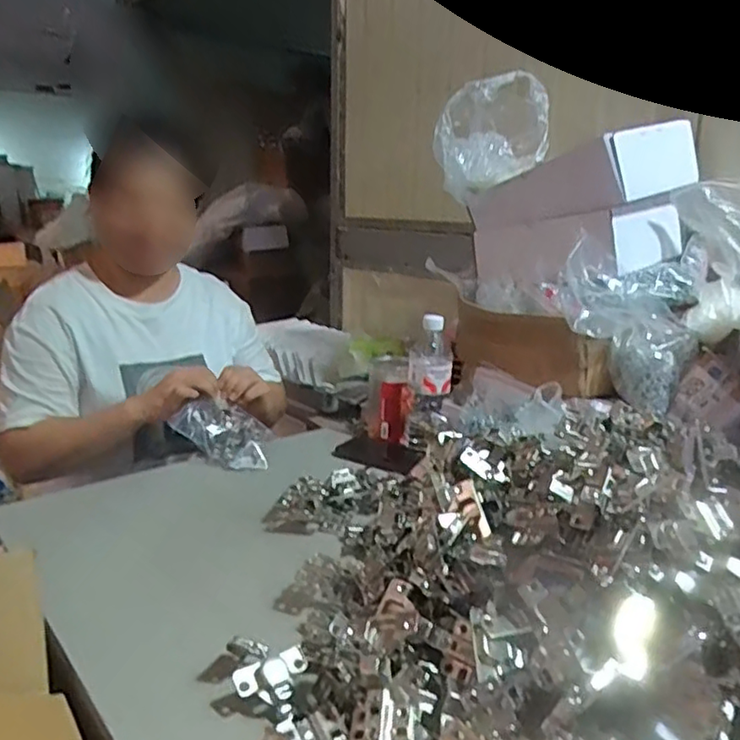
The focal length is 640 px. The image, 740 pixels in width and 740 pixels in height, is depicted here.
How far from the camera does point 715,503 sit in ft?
1.771

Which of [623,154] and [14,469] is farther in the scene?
[14,469]

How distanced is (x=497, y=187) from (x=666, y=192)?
0.252 meters

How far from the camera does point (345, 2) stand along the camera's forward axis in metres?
1.489

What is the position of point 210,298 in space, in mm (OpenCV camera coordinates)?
(-288, -129, 1153)

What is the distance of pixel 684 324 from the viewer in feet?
2.929

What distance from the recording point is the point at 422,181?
1478mm

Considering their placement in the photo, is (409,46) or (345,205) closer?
(409,46)

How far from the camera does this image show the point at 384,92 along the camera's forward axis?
4.834 ft

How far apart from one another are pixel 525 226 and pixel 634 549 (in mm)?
627

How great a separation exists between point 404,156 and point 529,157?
1.587 feet

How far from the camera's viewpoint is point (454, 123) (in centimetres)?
107.1

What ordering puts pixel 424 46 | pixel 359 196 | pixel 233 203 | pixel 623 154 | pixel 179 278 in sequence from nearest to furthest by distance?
pixel 623 154
pixel 179 278
pixel 424 46
pixel 359 196
pixel 233 203

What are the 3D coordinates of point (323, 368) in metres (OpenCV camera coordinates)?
(-0.108, -0.003, 1.463)

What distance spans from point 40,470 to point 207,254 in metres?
1.588

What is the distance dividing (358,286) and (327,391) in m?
0.416

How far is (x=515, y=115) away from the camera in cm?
108.2

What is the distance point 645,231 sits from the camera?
95.0 centimetres

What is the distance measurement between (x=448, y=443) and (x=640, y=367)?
302mm

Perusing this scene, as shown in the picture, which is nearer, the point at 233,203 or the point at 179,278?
the point at 179,278

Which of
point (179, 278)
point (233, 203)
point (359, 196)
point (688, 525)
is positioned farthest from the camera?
point (233, 203)

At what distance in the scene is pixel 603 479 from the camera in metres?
0.517

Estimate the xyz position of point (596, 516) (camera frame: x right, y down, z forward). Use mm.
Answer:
(177, 115, 498)
